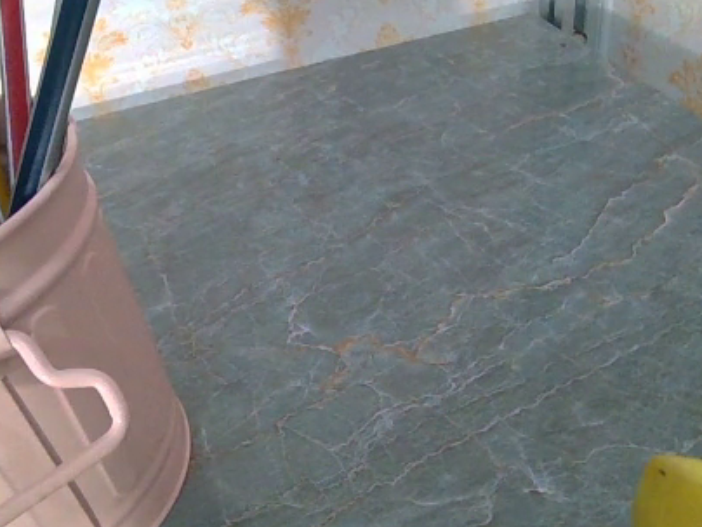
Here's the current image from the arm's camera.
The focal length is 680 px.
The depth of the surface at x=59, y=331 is 6 inches.
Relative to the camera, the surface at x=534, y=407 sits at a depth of 9 inches.
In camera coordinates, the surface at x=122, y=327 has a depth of 7 inches.
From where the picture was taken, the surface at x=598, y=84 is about 15 inches away.
